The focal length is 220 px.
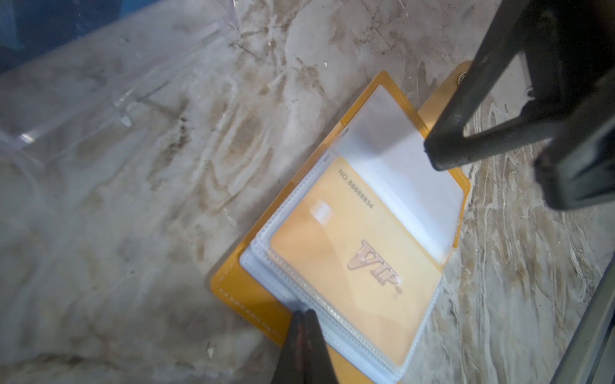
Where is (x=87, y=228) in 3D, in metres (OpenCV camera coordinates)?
(-0.078, 0.009, 0.078)

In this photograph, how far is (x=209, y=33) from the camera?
4.30 inches

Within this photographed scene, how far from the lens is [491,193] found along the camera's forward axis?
0.604 ft

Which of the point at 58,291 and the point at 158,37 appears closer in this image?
the point at 58,291

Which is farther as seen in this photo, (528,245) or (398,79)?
(528,245)

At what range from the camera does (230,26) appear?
4.52 inches

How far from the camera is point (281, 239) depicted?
9.2 cm

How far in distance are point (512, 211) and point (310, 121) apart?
20.1 cm

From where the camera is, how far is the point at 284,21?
130 millimetres

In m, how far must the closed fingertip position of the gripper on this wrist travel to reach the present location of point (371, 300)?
0.035

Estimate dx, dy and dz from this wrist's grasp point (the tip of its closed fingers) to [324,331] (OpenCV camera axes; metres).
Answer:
(0.010, 0.002, 0.001)

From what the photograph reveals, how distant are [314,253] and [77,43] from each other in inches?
4.82

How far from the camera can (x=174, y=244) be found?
8.8 centimetres

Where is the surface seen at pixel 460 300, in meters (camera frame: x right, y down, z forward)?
(0.106, 0.062, 0.146)

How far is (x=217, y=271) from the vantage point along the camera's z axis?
0.299 feet

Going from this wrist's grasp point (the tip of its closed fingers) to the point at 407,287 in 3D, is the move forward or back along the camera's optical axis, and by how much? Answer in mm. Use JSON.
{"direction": "forward", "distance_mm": 19}

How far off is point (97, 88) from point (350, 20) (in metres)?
0.154

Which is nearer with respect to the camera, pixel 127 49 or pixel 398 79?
pixel 127 49

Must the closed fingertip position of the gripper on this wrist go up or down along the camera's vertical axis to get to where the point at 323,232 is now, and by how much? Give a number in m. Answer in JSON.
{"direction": "up", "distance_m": 0.038}

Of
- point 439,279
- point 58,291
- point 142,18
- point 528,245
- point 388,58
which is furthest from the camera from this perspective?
point 528,245

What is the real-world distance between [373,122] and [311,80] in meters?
0.044

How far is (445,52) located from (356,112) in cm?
14.0

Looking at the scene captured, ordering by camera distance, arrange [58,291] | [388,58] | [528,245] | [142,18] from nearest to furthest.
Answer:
[58,291] → [142,18] → [388,58] → [528,245]

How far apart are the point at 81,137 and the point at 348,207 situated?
11.2cm

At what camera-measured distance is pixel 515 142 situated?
9.6cm

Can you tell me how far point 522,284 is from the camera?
0.178 m

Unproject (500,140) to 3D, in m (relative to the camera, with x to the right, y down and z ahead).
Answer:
(0.086, -0.025, 0.095)
